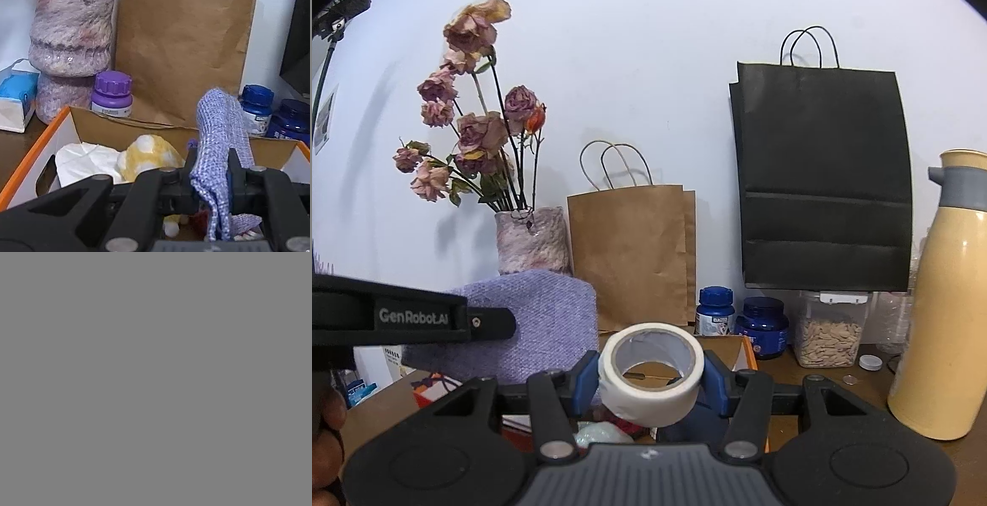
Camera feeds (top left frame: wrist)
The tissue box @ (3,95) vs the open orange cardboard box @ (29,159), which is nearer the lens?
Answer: The open orange cardboard box
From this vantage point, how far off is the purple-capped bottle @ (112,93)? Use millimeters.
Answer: 430 mm
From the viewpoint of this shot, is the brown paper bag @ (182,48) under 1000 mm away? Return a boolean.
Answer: True
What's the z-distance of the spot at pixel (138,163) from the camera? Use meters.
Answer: 0.284 m
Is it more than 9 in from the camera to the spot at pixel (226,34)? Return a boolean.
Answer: True
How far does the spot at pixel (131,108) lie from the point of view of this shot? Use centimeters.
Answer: 45.6 cm
